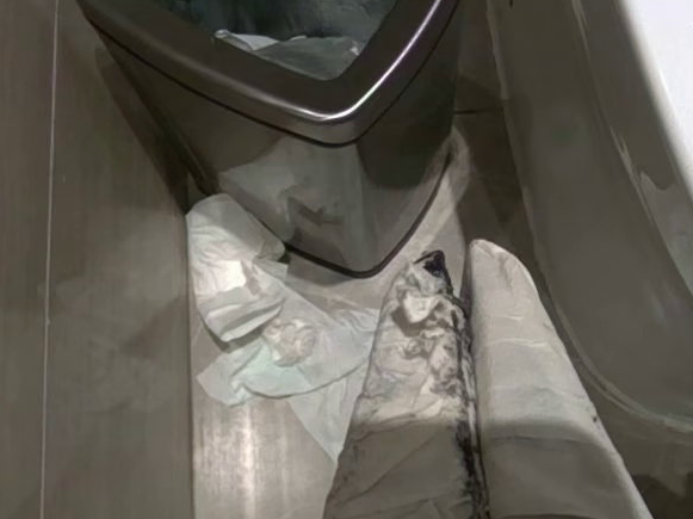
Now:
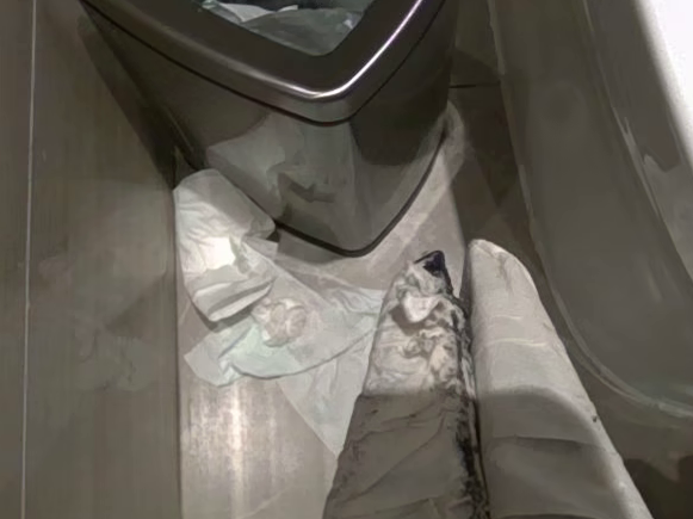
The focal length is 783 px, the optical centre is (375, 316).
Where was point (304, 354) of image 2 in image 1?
[314, 374]
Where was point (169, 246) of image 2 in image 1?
[182, 269]
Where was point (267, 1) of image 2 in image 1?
[276, 31]
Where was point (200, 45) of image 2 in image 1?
[214, 72]
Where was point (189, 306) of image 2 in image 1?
[201, 327]
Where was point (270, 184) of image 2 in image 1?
[280, 207]
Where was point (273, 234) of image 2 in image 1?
[283, 256]
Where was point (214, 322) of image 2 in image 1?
[225, 343]
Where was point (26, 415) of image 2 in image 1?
[46, 428]
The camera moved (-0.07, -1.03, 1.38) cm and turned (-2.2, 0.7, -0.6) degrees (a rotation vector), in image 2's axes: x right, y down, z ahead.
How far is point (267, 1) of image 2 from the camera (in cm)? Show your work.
In image 1: (276, 31)
Lens distortion: small
Corrected for the turn = (276, 31) rotated by (2.2, -0.7, 0.6) degrees = (268, -5)
Parallax in y = -5 - 1 = -6 px, too small to triangulate
Depth by eye ≈ 63.2 cm
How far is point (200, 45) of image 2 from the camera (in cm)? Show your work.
In image 1: (214, 72)
Lens distortion: small
Corrected for the turn = (214, 72) rotated by (2.2, -0.7, 0.6) degrees = (205, 36)
Parallax in y = 36 - 45 = -9 px, too small to triangulate
Depth by eye ≈ 44.6 cm
